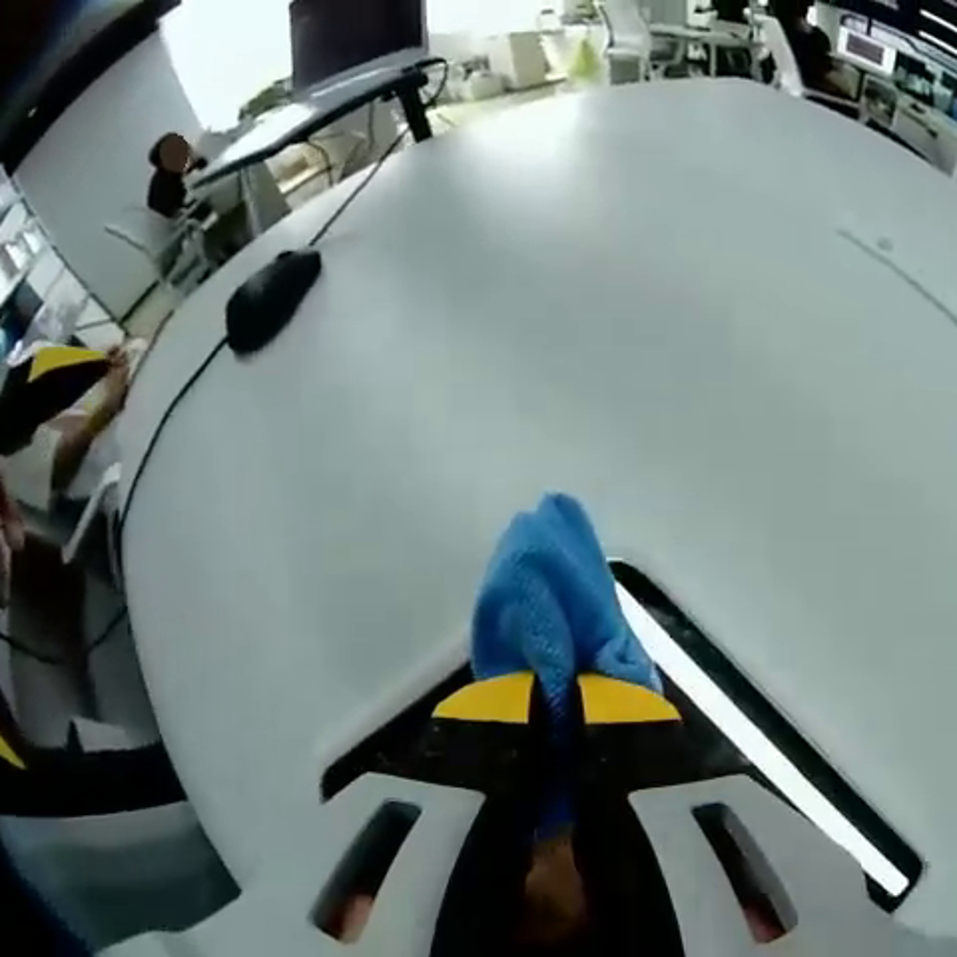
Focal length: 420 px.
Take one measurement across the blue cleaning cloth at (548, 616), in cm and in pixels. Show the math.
True size ≈ 4.8 cm
Opposite edges: (472, 650), (613, 588)
Apparent size = √((613 − 472)² + (650 − 588)²) = 154 px
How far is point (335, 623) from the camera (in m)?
0.154
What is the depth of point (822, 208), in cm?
23.0
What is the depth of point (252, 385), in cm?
22.6
